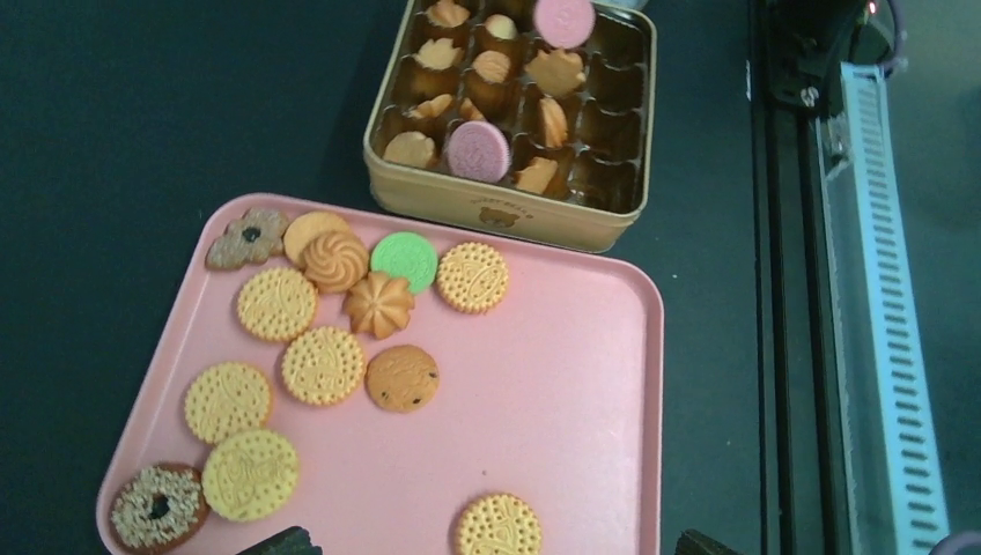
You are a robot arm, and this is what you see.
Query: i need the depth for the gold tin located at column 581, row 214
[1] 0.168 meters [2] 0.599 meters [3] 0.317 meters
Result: [3] 0.317 meters
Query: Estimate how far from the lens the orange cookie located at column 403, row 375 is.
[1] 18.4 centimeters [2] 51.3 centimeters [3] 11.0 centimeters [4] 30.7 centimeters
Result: [4] 30.7 centimeters
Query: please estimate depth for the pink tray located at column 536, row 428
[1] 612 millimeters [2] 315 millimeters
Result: [2] 315 millimeters
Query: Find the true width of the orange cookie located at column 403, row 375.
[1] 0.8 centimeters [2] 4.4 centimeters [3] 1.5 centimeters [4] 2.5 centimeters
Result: [2] 4.4 centimeters
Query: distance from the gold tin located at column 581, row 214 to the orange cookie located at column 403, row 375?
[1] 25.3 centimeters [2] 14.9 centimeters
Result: [2] 14.9 centimeters
